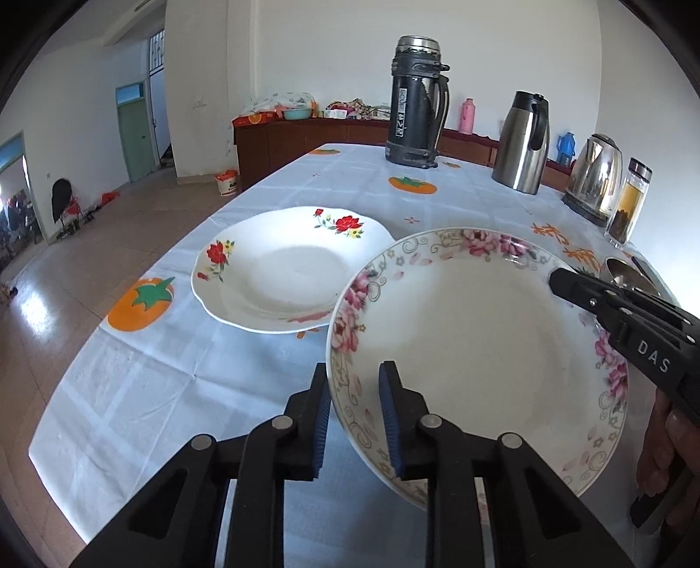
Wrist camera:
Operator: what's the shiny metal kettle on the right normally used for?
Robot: It's used for boiling and pouring water.
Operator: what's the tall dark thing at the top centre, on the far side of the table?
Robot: It's a black thermos flask with a side handle and a silver cap.
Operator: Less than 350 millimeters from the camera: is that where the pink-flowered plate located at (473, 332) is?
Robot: yes
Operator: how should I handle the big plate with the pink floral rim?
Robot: Grip the rim gently, don't drop it.
